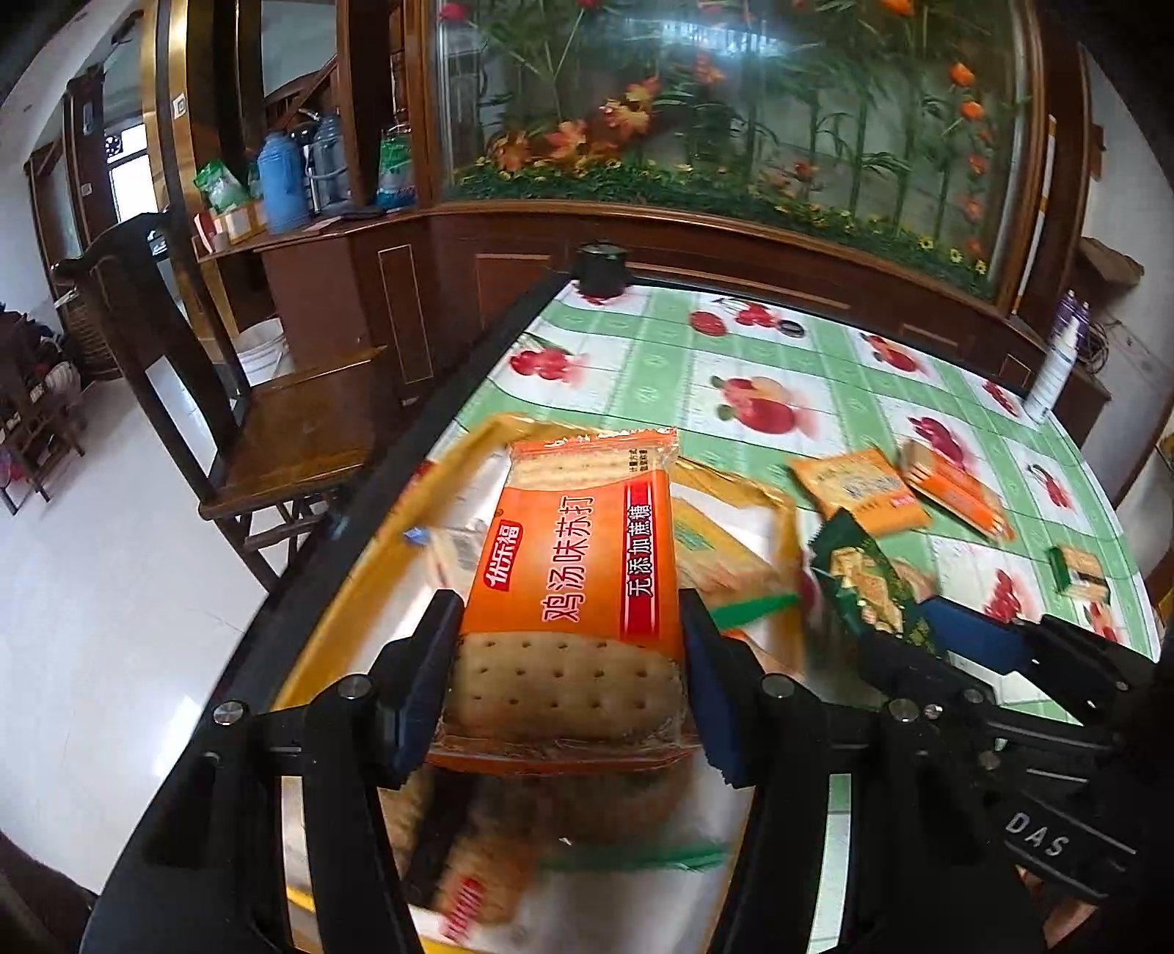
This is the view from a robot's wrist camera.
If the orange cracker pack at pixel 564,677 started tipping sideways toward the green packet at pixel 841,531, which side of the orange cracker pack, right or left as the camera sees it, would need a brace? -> right
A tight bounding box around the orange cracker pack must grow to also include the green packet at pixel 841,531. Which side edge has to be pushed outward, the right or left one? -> right
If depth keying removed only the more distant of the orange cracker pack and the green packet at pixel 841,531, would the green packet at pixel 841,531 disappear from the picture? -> yes
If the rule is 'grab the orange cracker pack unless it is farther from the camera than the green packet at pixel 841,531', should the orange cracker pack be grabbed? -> yes
